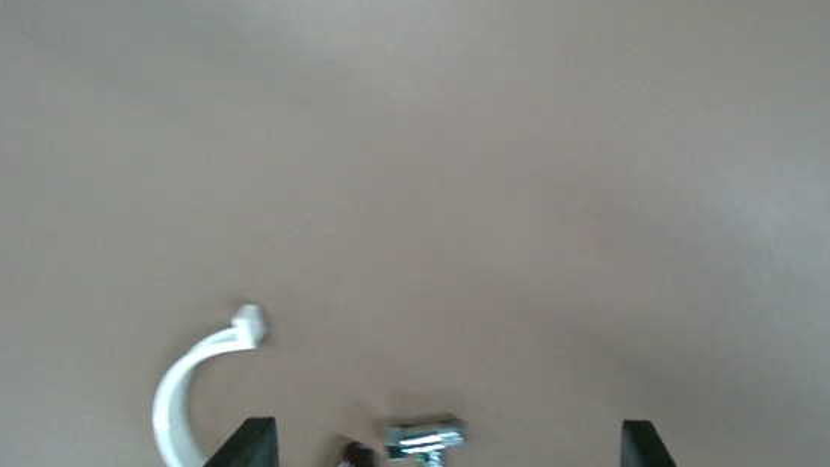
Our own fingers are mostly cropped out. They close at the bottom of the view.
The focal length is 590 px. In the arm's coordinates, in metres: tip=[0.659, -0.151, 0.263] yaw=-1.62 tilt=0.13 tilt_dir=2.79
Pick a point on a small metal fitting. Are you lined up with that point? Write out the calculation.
Small metal fitting: pixel (422, 440)
Going straight down, the gripper lands at: (485, 238)
Gap right in the image ~ -0.051 m
Gap up in the image ~ -0.157 m
Image right, in the arm's axes = (cos(yaw), sin(yaw)) = (cos(-1.62), sin(-1.62)) = (-0.049, -0.999)
Image up, in the arm's axes = (-sin(yaw), cos(yaw)) = (0.999, -0.049)
Move = gap right * image right + gap up * image up = -0.051 * (-0.049, -0.999) + (-0.157) * (0.999, -0.049) = (-0.154, 0.059) m
New position = tip + move = (0.659, -0.151) + (-0.154, 0.059) = (0.505, -0.092) m
Distance to move = sqrt((-0.154)**2 + 0.059**2) = 0.165 m
Lined up (within 0.02 m)? 0.165 >= 0.02, so no
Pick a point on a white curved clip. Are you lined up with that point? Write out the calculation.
White curved clip: pixel (180, 452)
Going straight down, the gripper lands at: (485, 238)
Gap right in the image ~ -0.250 m
Gap up in the image ~ -0.173 m
Image right, in the arm's axes = (cos(yaw), sin(yaw)) = (cos(-1.62), sin(-1.62)) = (-0.049, -0.999)
Image up, in the arm's axes = (-sin(yaw), cos(yaw)) = (0.999, -0.049)
Move = gap right * image right + gap up * image up = -0.250 * (-0.049, -0.999) + (-0.173) * (0.999, -0.049) = (-0.161, 0.258) m
New position = tip + move = (0.659, -0.151) + (-0.161, 0.258) = (0.498, 0.107) m
Distance to move = sqrt((-0.161)**2 + 0.258**2) = 0.304 m
Lined up (within 0.02 m)? 0.304 >= 0.02, so no
